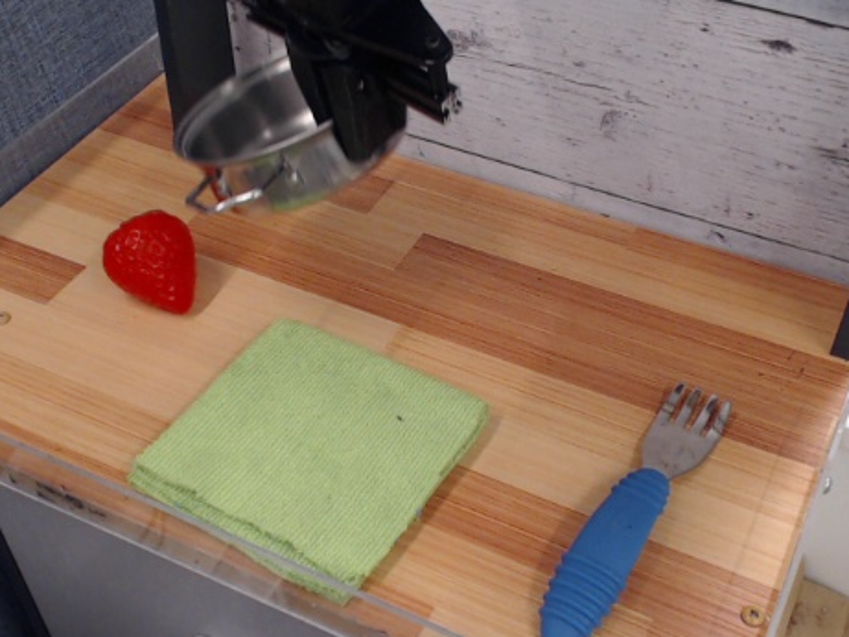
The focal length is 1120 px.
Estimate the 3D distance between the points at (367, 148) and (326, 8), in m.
0.063
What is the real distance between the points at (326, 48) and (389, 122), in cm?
3.9
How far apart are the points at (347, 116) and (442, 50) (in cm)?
5.8
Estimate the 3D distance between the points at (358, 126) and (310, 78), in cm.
2.4
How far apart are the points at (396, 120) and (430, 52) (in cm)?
6.8
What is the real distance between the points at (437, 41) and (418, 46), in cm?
0.6
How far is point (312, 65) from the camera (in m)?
0.404
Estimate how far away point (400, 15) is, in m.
0.376
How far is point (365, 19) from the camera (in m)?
0.377
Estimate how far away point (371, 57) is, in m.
0.385
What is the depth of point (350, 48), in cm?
39.7
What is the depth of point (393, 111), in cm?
42.5
